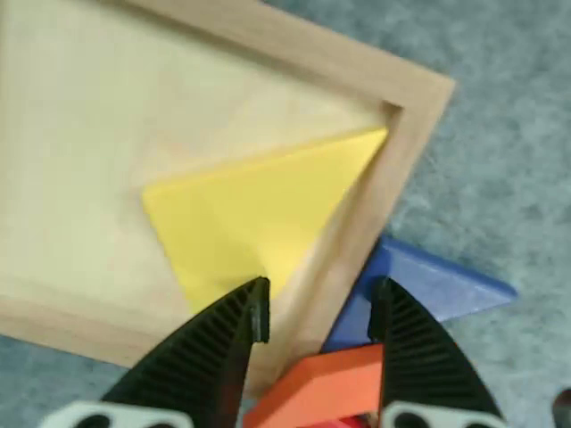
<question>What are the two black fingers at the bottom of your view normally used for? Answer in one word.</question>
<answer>Gripping</answer>
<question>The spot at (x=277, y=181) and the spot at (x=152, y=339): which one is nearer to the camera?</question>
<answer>spot at (x=277, y=181)</answer>
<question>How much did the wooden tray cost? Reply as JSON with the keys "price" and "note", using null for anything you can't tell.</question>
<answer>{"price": null, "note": "The photo doesn't show what the tray cost."}</answer>
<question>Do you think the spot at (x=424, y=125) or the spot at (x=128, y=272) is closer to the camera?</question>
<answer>spot at (x=424, y=125)</answer>
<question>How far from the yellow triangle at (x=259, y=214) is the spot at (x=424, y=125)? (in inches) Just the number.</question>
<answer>2.0</answer>
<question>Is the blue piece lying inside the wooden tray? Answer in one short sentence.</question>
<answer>No, the blue piece is outside the tray, on the grey surface.</answer>
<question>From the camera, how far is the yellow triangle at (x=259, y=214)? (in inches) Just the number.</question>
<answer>4.4</answer>
